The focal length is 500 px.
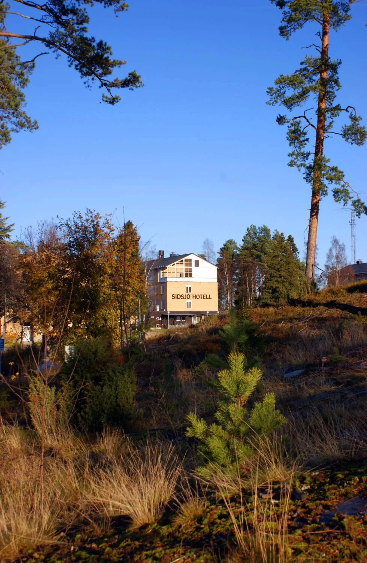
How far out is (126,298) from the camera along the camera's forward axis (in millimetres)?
17438

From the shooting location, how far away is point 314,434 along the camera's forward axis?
15.1 ft

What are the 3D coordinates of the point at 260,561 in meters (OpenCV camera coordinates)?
(0.38, 1.39, 2.49)

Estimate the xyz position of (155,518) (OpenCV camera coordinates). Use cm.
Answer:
(-19, 163, 344)

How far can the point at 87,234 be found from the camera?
2119 centimetres

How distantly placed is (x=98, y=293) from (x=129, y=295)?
2.01 m

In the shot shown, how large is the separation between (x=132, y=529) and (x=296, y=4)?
20.4 meters

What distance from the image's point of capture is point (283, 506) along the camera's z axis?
305 cm

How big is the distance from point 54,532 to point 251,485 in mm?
1409

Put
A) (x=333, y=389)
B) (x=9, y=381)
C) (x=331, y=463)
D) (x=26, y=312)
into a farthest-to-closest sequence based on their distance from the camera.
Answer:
1. (x=26, y=312)
2. (x=9, y=381)
3. (x=333, y=389)
4. (x=331, y=463)

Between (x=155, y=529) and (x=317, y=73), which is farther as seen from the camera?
(x=317, y=73)

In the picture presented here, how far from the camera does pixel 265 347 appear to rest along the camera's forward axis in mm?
10891

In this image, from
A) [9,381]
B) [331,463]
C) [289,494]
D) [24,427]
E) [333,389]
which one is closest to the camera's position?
[289,494]

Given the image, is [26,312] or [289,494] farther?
[26,312]

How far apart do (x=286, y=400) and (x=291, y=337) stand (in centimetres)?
585

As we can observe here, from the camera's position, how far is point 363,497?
3100 mm

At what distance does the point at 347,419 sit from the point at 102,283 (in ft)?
53.0

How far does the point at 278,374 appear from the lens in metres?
8.53

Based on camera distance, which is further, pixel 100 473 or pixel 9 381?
pixel 9 381

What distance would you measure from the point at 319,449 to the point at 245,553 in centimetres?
181

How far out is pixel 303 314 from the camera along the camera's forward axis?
1446 centimetres

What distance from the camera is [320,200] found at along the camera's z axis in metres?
19.5

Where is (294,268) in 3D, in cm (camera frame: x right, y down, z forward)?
(450, -51, 2027)
